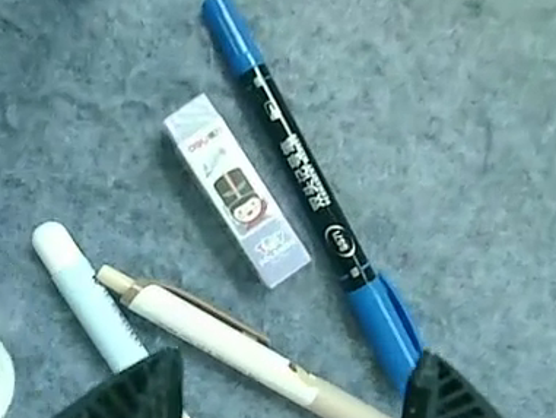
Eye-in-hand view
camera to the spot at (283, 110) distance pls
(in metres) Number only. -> 0.207
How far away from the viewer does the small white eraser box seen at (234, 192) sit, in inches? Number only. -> 7.8
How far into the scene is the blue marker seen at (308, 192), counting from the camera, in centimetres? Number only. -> 20.7
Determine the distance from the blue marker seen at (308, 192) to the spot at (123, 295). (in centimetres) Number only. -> 6.6
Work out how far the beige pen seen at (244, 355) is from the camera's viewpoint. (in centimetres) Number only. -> 20.3
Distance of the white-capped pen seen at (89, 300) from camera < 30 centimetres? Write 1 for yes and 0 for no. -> 1
